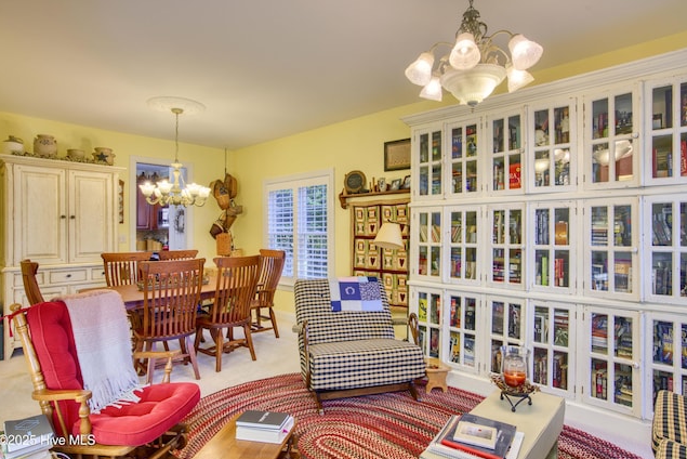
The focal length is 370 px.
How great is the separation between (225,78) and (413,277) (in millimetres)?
2483

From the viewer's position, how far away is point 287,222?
216 inches

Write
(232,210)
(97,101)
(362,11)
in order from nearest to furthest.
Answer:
(362,11)
(97,101)
(232,210)

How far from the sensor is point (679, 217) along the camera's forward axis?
2264 millimetres

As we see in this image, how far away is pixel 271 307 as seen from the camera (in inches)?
176

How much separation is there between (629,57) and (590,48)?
0.97ft

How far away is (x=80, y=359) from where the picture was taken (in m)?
1.90

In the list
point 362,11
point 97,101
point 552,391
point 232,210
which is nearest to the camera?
point 362,11

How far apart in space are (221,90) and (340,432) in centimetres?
311

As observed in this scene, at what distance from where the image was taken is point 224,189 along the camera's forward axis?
233 inches

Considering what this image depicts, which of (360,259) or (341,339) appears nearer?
(341,339)

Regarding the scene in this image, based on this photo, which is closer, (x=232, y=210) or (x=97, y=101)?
(x=97, y=101)

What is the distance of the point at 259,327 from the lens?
451 cm

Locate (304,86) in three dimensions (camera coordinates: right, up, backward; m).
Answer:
(-0.36, 1.34, -3.43)

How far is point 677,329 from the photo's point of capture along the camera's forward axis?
2251mm

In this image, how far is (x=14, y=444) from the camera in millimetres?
1389

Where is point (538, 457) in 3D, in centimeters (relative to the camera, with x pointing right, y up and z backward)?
(87, -102, -164)

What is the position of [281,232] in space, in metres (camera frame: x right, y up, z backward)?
(-0.94, -0.04, -5.57)

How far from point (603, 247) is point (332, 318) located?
209cm

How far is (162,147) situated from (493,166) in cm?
462

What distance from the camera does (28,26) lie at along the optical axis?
7.83 ft

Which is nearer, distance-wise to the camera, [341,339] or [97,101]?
[341,339]

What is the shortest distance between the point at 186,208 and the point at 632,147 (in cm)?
551
